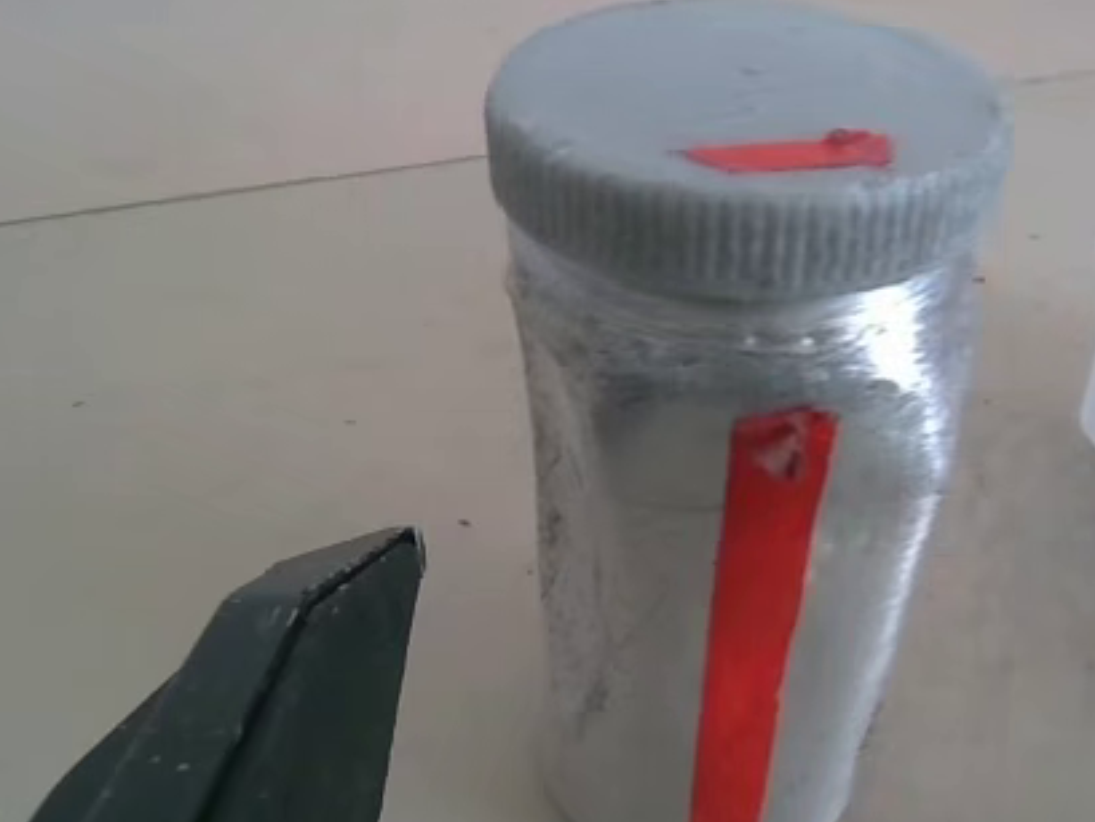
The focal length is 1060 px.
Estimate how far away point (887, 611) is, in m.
0.138
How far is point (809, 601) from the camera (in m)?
0.119
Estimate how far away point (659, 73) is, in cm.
10.5
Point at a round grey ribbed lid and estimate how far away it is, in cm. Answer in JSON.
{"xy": [598, 103], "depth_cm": 10.0}
